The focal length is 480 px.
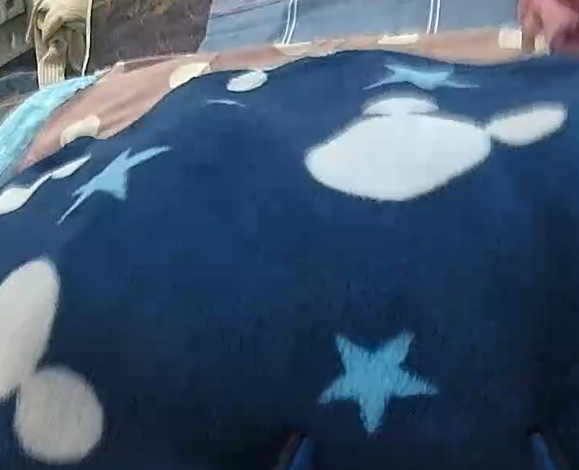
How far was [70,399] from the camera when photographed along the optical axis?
0.440 ft

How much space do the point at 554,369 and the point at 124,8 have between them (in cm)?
144.0

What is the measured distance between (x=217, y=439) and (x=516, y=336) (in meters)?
0.082

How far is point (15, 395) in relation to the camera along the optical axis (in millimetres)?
139

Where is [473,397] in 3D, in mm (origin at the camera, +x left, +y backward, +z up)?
(-42, -102, -38)

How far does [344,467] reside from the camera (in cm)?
10.4

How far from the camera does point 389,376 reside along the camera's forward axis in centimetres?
11.2

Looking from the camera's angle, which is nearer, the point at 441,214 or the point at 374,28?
the point at 441,214

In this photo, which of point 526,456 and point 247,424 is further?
point 247,424

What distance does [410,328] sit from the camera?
0.117 metres

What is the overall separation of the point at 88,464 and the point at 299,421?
0.067 m

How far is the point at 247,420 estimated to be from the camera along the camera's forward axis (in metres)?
0.117

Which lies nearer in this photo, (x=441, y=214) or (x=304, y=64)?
(x=441, y=214)

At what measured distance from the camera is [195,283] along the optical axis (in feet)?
0.473

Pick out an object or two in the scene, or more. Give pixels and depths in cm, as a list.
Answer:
- navy fleece star-printed garment [341,263]: 13.4 cm

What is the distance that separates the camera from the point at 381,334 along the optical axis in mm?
119

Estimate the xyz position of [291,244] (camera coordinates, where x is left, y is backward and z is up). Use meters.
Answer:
(0.000, -0.146, -0.003)

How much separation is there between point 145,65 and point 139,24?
0.483 m
